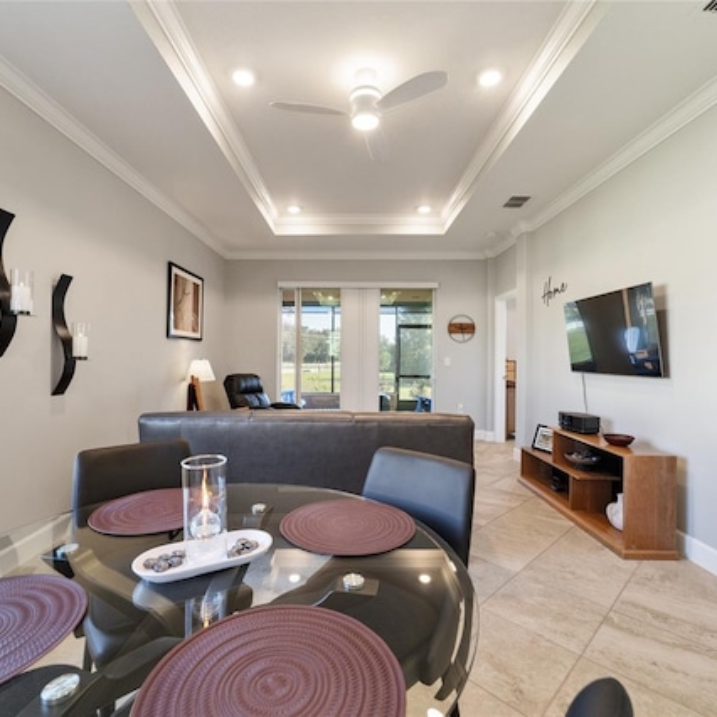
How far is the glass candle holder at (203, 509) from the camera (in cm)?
105.6
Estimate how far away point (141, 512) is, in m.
1.303
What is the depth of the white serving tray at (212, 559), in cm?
101.5
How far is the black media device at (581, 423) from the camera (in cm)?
315.4
